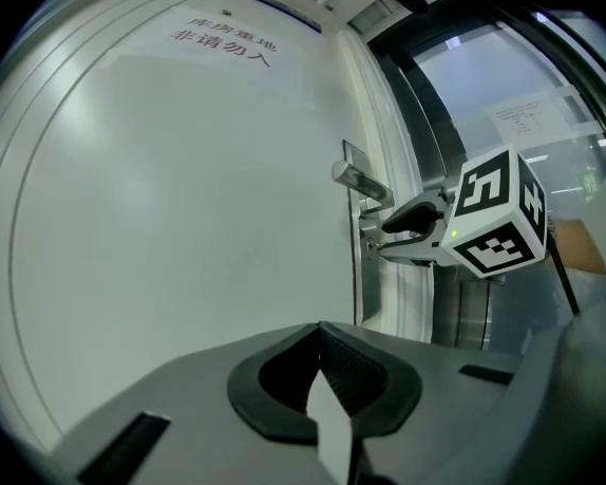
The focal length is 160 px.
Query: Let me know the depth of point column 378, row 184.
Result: about 0.180 m
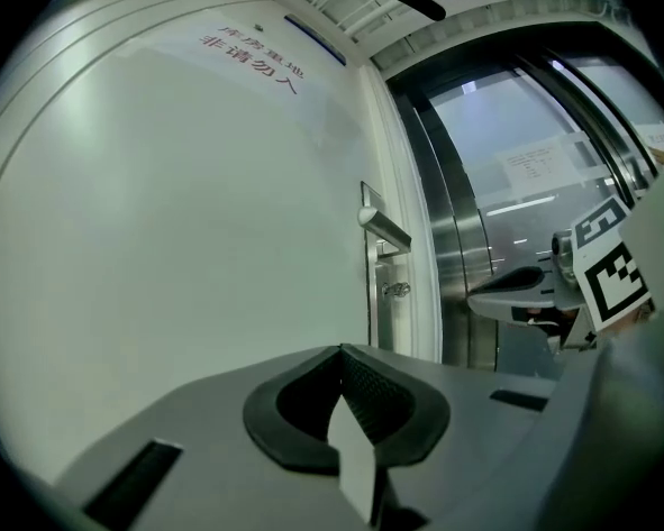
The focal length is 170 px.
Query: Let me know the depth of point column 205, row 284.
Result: about 0.109 m
